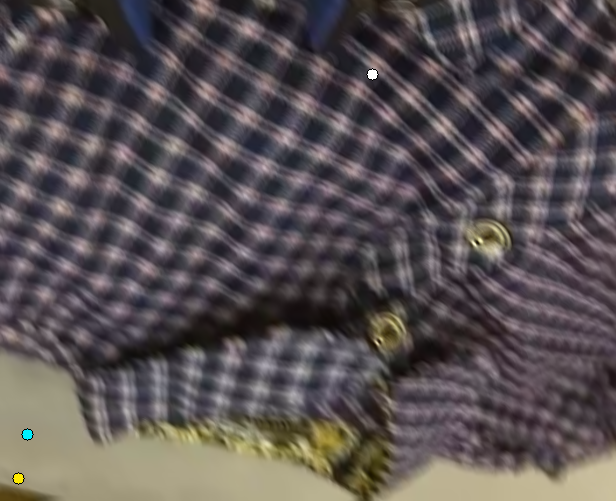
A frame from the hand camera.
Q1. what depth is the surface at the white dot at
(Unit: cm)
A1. 15.9 centimeters

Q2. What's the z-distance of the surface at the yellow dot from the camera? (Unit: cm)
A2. 42.1 centimeters

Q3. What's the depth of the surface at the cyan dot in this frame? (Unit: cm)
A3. 36.7 centimeters

